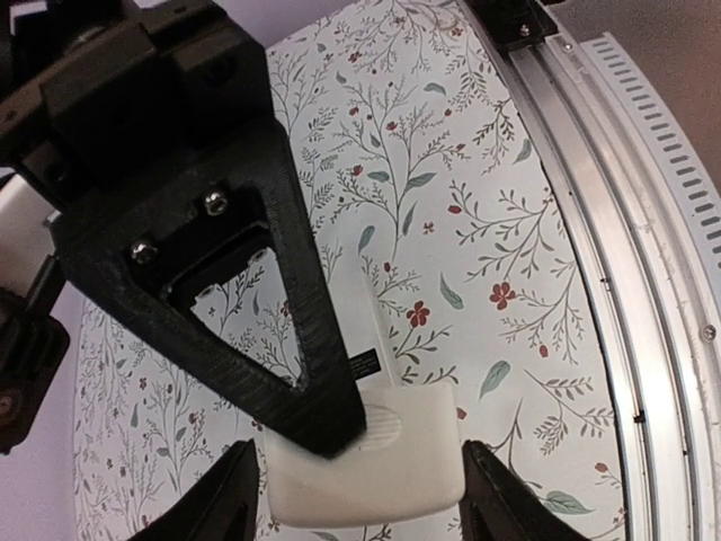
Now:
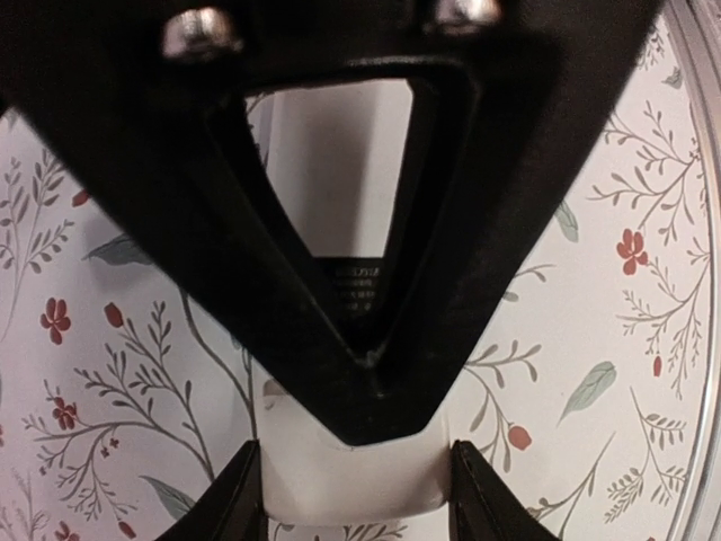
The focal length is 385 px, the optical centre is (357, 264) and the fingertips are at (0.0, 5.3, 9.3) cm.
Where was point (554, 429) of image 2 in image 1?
[478, 405]
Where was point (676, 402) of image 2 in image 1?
[572, 367]
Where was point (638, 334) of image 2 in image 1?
[519, 338]
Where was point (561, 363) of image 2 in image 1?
[470, 370]
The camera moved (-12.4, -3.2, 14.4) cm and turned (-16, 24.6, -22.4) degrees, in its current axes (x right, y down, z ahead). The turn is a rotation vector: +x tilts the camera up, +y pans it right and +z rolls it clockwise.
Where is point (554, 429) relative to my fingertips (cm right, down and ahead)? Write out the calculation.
Match in image 1: (478, 405)
Lens distortion: too large to triangulate
Depth by eye ≈ 11.6 cm
Right of the camera ≈ 7.0 cm
Down from the camera ≈ 5.9 cm
Offset = (right, down, depth) - fingertips = (7.0, 5.9, 11.6) - (0.0, 5.3, 9.3) = (7.0, 0.6, 2.3) cm
Is that point where the fingertips would close? no
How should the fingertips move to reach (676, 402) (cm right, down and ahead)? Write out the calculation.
Match in image 1: (572, 367)
Lens distortion: too large to triangulate
Depth by eye ≈ 11.9 cm
Right of the camera ≈ 13.8 cm
Down from the camera ≈ 6.0 cm
Offset = (right, down, depth) - fingertips = (13.8, 6.0, 11.9) - (0.0, 5.3, 9.3) = (13.8, 0.7, 2.6) cm
Is that point where the fingertips would close? no
